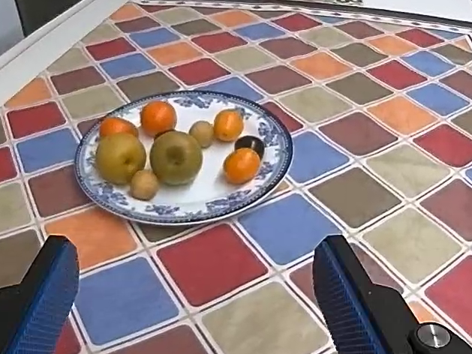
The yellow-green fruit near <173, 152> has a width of 5 centimetres.
